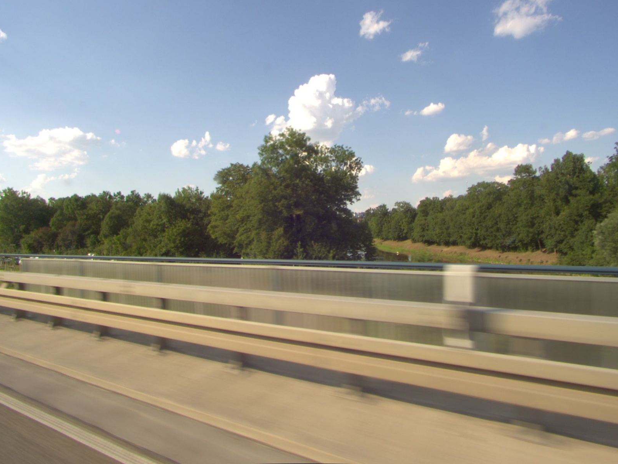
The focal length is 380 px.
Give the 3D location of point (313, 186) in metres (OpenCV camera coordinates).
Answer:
(0.52, -5.97, 51.59)

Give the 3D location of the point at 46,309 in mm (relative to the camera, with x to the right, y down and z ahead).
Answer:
(-3973, 1129, 5627)

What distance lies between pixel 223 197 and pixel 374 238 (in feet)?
86.6

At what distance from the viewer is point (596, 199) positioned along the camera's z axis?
252ft

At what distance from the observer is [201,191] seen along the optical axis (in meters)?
77.0

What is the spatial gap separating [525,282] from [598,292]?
527mm

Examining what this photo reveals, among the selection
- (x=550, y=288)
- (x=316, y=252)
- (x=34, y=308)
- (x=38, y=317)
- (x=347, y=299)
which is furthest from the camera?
(x=316, y=252)

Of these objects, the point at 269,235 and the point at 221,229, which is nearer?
the point at 269,235

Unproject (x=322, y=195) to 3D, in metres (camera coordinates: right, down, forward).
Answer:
(1.97, -5.27, 56.16)

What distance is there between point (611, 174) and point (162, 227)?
9210 centimetres

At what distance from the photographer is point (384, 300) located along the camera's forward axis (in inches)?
163

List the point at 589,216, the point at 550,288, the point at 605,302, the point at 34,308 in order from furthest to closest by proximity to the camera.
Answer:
1. the point at 589,216
2. the point at 34,308
3. the point at 550,288
4. the point at 605,302

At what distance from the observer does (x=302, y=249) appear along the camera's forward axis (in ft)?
142

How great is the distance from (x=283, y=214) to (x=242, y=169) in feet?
54.2

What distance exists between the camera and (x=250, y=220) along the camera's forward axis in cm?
4647

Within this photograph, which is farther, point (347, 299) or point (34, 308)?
point (34, 308)

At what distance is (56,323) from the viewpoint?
603 centimetres

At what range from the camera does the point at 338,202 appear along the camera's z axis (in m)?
53.4

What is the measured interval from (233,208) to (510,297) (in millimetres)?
49426

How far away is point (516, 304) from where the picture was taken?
11.5 ft

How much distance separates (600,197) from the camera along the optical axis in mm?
77799

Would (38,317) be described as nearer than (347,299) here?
No

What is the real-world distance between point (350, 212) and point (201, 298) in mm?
49166
